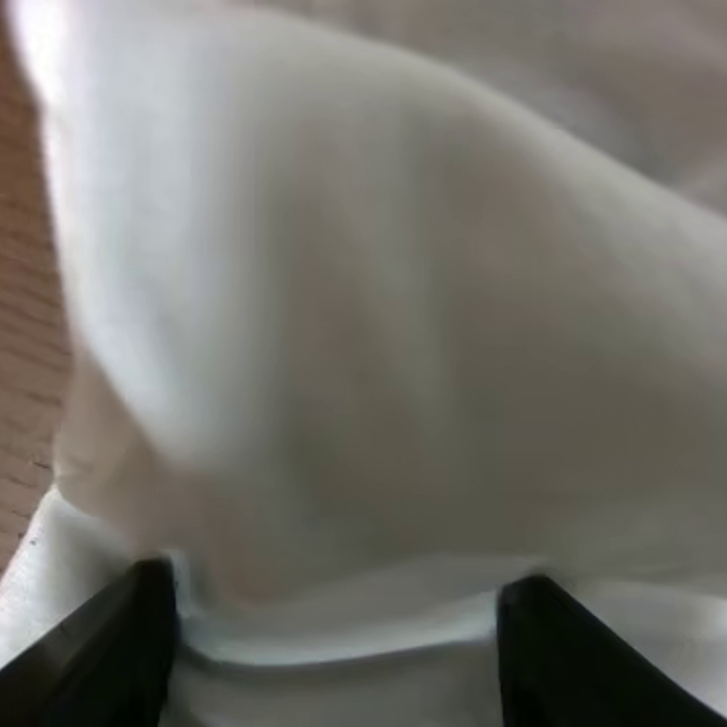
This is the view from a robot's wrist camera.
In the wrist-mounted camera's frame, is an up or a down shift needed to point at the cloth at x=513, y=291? Up from the camera's view.
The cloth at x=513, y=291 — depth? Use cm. Roughly 9.1 centimetres from the viewpoint.
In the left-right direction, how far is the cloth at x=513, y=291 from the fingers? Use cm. From here, 2.7 centimetres right.
